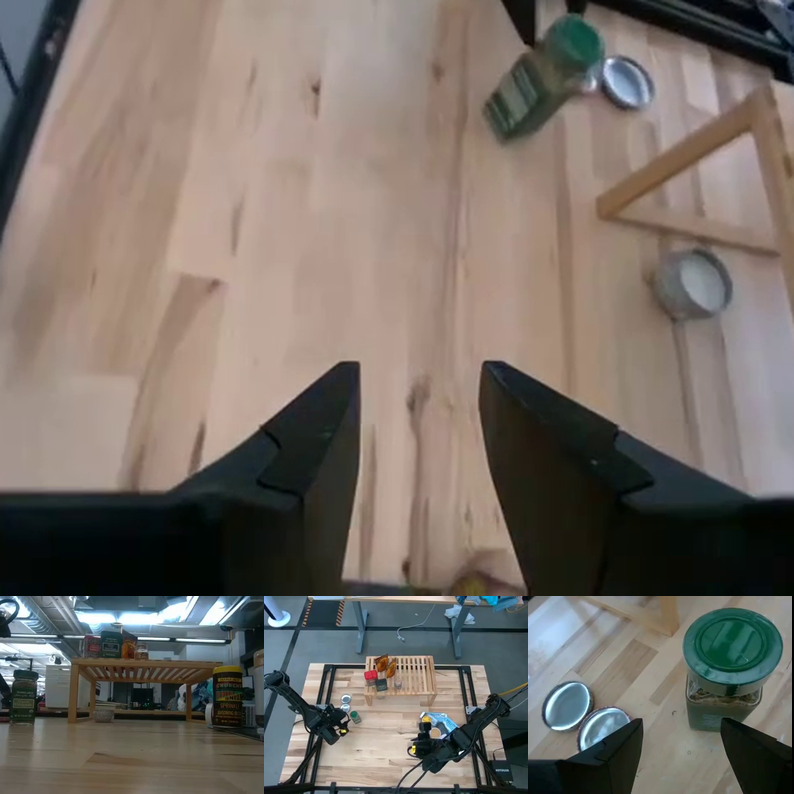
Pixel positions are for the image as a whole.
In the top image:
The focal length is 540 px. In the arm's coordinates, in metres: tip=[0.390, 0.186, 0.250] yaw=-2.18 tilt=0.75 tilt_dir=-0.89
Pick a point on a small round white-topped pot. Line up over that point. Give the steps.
Small round white-topped pot: pixel (693, 283)
Where the gripper would land: (287, 460)
Error right in the image ≈ 0.332 m
Error up in the image ≈ 0.146 m
Image right, in the arm's axes = (cos(yaw), sin(yaw)) = (cos(-2.18), sin(-2.18)) = (-0.572, -0.820)
Image up, in the arm's axes = (-sin(yaw), cos(yaw)) = (0.820, -0.572)
Move = error right × image right + error up × image up = 0.332 × (-0.572, -0.820) + 0.146 × (0.820, -0.572) = (-0.070, -0.356) m
New position = tip + move = (0.390, 0.186) + (-0.070, -0.356) = (0.320, -0.170) m
Distance to move = √((-0.070)² + (-0.356)²) = 0.363 m
Lined up before moving (within 0.02 m)? 0.363 ≥ 0.02, so no
